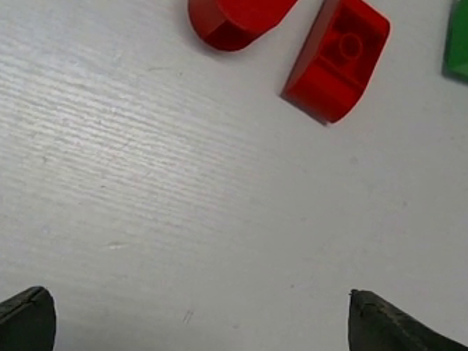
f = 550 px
Hit the red block seen at <338, 52> from its right side, as seen in the image: would it move toward the picture's middle? Format: JSON

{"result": "yes"}

In the camera view, is neither 'the gripper is left of the red block seen at <338, 52>' nor 'the red block seen at <338, 52> is right of the gripper' false? Format: JSON

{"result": "yes"}

